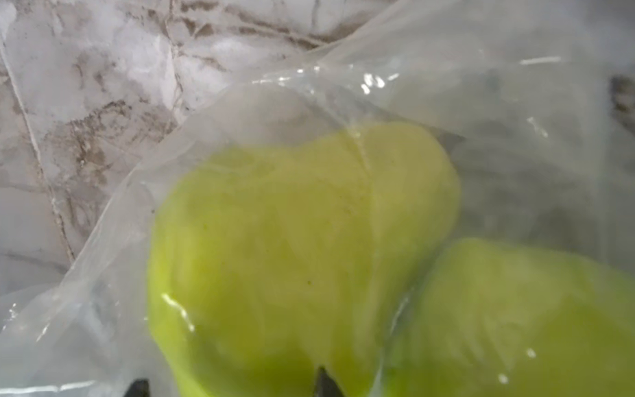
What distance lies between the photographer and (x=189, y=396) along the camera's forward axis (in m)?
0.099

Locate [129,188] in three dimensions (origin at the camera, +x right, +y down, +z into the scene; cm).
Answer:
(-8.2, -0.4, 18.9)

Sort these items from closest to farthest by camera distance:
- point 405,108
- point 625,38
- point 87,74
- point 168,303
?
point 168,303 → point 625,38 → point 405,108 → point 87,74

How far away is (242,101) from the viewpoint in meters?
0.162

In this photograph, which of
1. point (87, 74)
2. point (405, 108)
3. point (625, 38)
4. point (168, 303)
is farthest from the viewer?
point (87, 74)

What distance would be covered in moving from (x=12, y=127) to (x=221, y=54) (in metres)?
0.132

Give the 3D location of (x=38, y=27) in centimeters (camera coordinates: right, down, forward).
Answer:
(-13.1, -7.5, 19.1)

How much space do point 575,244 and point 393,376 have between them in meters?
0.063

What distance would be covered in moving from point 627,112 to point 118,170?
0.173 m

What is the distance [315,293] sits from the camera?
0.326 feet

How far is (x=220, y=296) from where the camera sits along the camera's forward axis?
0.095 metres

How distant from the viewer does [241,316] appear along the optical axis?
0.095 m

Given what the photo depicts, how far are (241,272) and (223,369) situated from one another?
0.018 metres

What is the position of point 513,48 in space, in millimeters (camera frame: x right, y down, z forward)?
(51, -38, 131)

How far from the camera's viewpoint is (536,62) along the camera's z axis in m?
0.130

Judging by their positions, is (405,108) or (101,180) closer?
(405,108)

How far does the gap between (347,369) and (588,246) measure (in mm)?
76

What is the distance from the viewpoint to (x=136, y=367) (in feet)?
0.662

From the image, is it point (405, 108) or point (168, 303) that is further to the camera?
point (405, 108)

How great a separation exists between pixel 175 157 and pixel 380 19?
92 mm

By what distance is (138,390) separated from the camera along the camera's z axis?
0.088 metres

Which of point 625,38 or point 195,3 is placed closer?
point 625,38

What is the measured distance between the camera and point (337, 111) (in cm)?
15.1
